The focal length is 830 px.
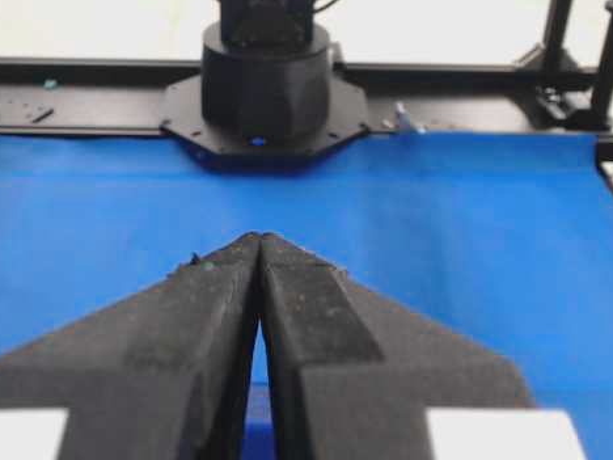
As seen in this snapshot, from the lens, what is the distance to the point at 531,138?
30.70 inches

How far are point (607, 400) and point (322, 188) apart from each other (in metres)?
0.645

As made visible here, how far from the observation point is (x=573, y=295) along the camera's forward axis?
0.122m

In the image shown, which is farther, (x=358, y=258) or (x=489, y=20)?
(x=489, y=20)

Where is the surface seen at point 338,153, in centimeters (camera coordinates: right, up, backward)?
(2.9, 7.0, -77.2)

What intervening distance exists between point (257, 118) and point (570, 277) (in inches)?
11.77

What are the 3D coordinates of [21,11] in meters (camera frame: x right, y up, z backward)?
(-0.919, 0.708, -2.632)

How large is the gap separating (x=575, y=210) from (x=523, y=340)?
642 millimetres

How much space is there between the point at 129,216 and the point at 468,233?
280 millimetres

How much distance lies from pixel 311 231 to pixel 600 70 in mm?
381

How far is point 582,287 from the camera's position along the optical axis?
0.633m

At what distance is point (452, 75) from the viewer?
93.3 cm

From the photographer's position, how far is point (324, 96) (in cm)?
78.2

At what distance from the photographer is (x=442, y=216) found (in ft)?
2.330

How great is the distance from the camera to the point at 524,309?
116mm

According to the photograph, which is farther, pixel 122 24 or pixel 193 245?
pixel 122 24

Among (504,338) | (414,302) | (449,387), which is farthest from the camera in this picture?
(414,302)

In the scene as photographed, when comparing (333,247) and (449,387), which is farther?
(333,247)

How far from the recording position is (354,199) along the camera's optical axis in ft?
2.377

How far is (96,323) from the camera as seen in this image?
0.276 ft

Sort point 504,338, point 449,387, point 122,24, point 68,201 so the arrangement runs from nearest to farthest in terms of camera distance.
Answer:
point 449,387
point 504,338
point 68,201
point 122,24

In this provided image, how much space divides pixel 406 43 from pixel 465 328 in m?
2.341

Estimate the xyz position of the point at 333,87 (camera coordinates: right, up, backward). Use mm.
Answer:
(27, 145, -851)
